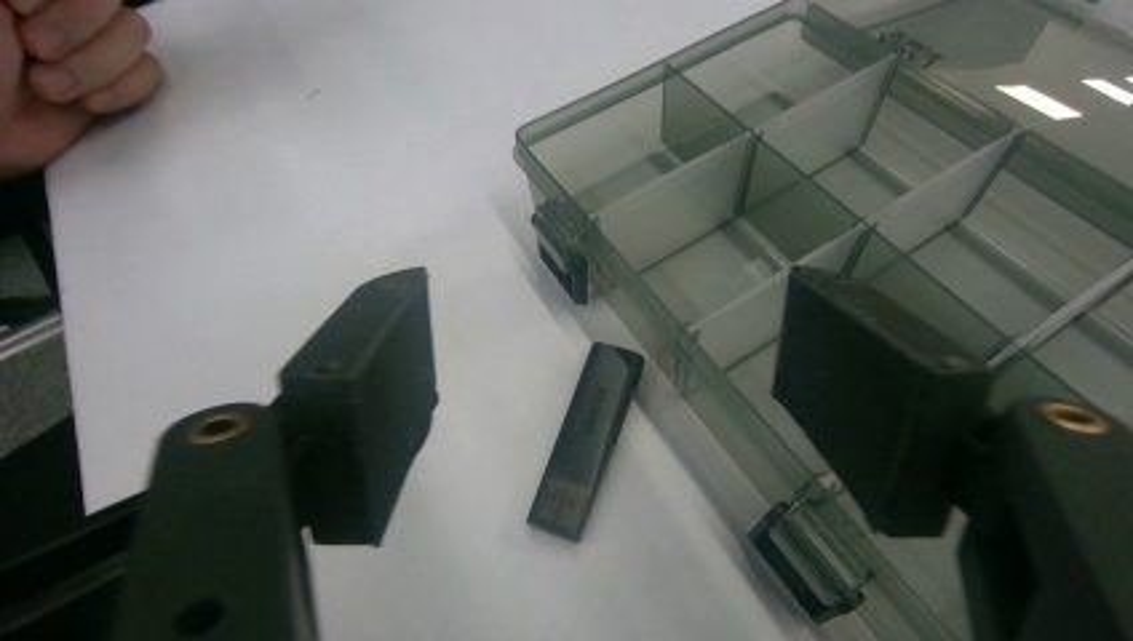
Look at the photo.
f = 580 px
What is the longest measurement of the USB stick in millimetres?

~60 mm.

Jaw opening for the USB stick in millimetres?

~17 mm.

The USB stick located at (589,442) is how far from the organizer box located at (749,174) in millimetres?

~107 mm.

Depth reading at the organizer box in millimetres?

~200 mm.

